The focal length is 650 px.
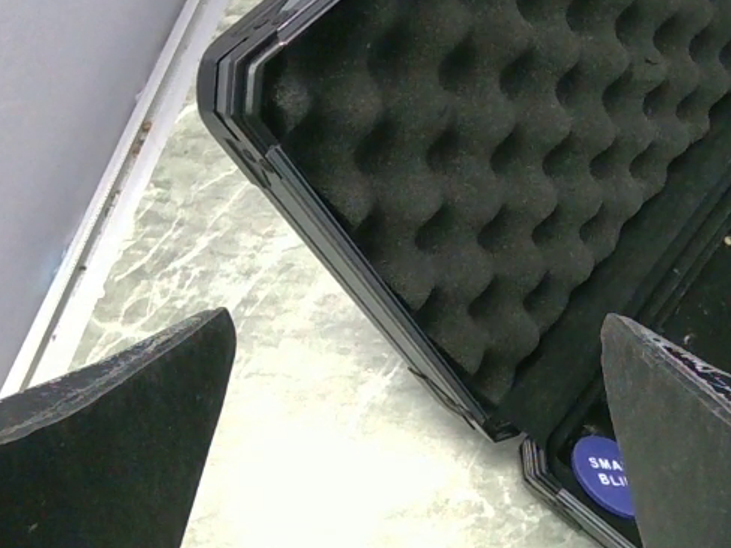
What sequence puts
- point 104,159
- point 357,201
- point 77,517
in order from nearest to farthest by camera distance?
point 77,517 → point 357,201 → point 104,159

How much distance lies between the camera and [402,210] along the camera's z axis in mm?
260

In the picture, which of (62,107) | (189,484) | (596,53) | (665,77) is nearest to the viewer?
(189,484)

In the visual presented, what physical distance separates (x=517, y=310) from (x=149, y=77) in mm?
380

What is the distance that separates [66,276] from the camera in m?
0.46

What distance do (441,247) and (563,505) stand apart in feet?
0.45

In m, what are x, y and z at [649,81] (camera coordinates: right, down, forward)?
(0.149, -0.101, 0.320)

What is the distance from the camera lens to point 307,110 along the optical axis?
0.703 feet

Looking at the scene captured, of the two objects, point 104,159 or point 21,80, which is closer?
point 21,80

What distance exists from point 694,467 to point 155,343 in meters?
0.09

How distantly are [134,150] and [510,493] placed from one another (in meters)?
0.36

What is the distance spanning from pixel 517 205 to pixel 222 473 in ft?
0.72

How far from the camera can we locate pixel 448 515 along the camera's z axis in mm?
349

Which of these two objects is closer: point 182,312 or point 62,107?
point 182,312

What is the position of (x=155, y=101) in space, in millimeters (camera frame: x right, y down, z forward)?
(-159, -133, 510)

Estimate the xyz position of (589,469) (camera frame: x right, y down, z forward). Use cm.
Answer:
(11.2, 9.8, 31.5)

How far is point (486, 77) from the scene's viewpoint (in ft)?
0.88

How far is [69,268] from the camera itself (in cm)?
46.2

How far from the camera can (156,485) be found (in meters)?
0.12

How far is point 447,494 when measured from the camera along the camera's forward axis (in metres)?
0.35

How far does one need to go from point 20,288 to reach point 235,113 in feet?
1.05

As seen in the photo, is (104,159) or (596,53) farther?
(104,159)

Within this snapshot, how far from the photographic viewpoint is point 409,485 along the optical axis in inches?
14.07
